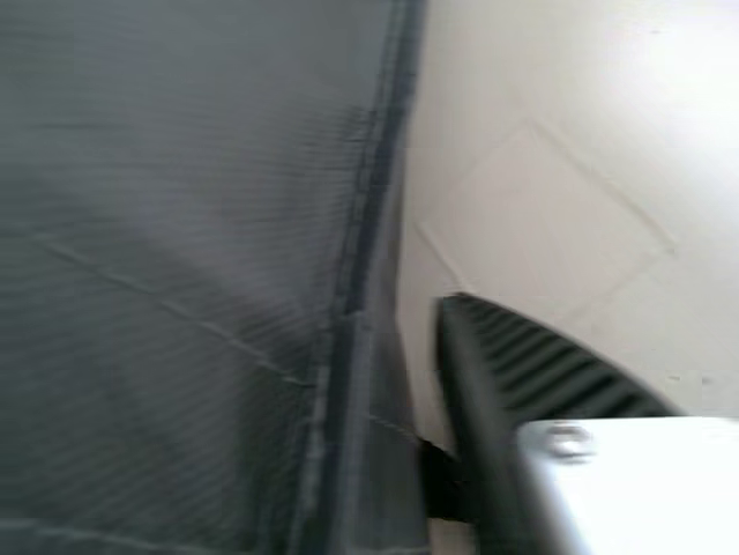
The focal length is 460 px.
Prompt: How far is the spot at pixel [577, 148] from where the picture was taken? Reply in plain English.
Response: The camera is 13.7 cm from the spot at pixel [577, 148].

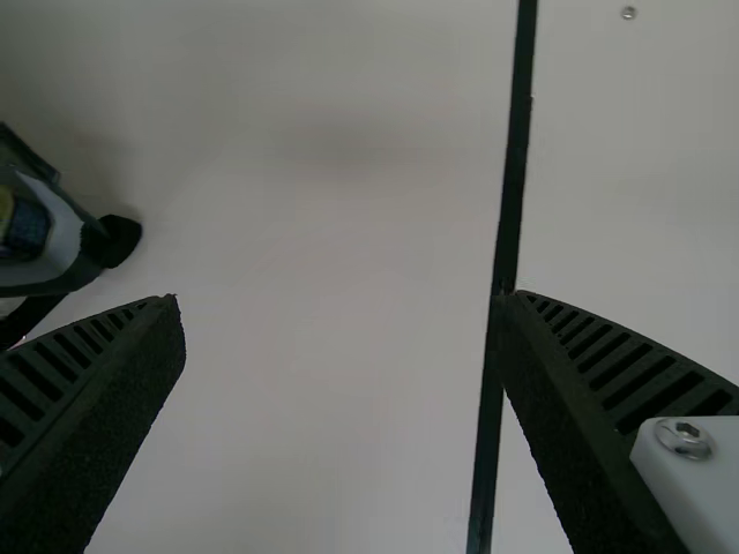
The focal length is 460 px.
Prompt: How far is the spot at pixel [434, 248] from where the picture was taken? Reply in plain English.
Response: The camera is 37.4 cm from the spot at pixel [434, 248].

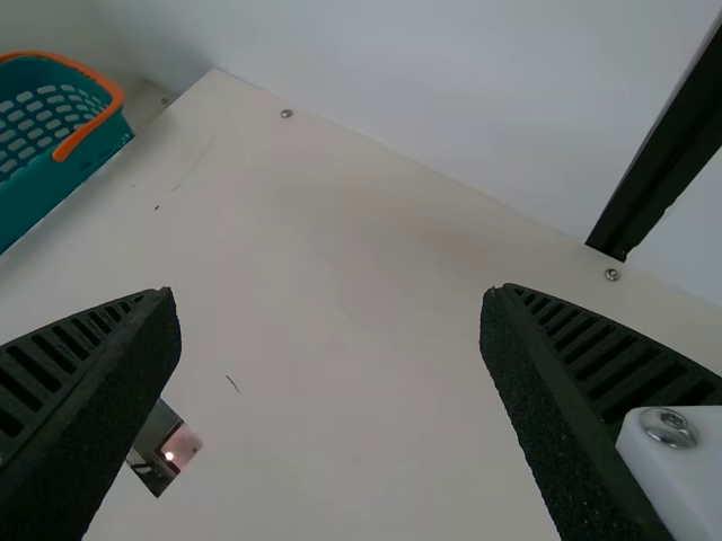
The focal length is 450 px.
Prompt: How far is the spot at pixel [449, 397] from where the picture was taken? Reply in plain English.
Response: The camera is 39.9 cm from the spot at pixel [449, 397].

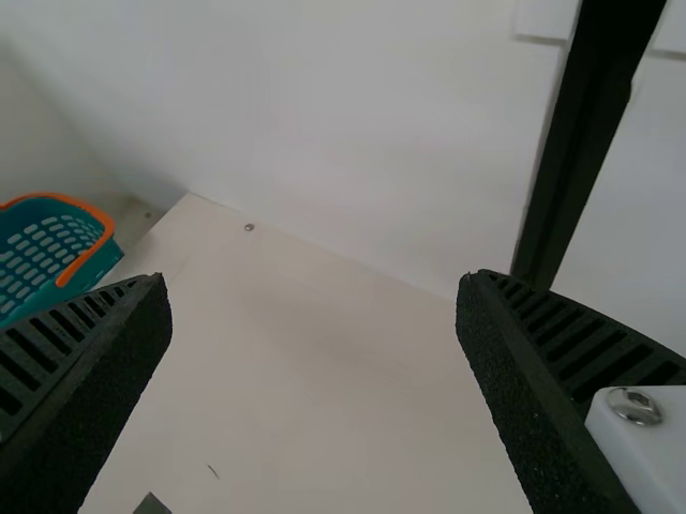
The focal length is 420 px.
Prompt: How far is the spot at pixel [452, 239] from where the picture was taken? Reply in plain English.
Response: The camera is 44.6 cm from the spot at pixel [452, 239].

